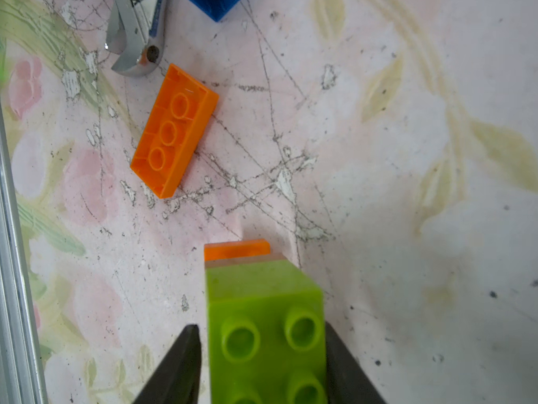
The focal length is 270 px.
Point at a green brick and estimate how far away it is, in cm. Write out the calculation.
Pixel: (267, 345)
Edges: (208, 337), (325, 333)
Size in the image = √((325 − 208)² + (337 − 333)²) = 117 px
Physical size ≈ 3.1 cm
Distance = focal length × physical size ÷ size in the image = 270 × 3.1 ÷ 117 = 7.2 cm
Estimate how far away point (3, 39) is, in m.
0.263
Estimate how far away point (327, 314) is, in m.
0.124
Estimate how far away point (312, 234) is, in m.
0.125
